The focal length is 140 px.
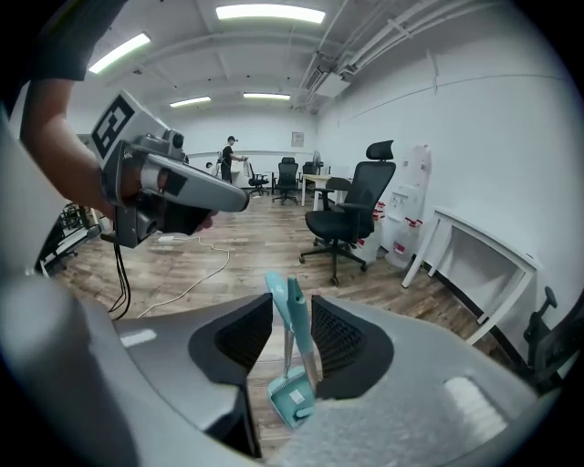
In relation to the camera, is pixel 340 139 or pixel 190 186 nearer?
pixel 190 186

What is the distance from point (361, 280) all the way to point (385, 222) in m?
0.875

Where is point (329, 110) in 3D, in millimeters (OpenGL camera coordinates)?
(1086, 3365, -3083)

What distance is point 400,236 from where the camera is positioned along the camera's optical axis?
121.3cm

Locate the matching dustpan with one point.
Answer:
(294,401)

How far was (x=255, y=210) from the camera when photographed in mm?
2699

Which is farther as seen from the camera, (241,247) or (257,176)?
(257,176)

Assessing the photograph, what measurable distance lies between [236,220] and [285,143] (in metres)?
3.546

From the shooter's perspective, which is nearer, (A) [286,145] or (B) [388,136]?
(B) [388,136]

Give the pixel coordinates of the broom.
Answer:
(299, 315)

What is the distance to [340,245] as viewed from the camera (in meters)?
1.505

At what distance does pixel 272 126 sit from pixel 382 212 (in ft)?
14.784

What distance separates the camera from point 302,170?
461.2 cm

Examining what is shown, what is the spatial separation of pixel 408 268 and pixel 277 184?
2.998 m

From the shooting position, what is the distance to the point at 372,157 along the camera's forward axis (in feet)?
3.549

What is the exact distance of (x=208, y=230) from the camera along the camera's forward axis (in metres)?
1.826

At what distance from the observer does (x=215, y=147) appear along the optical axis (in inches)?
155.29

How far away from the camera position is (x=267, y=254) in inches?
55.56

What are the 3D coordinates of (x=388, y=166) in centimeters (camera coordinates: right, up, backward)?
(74.8, 49.3, -87.9)
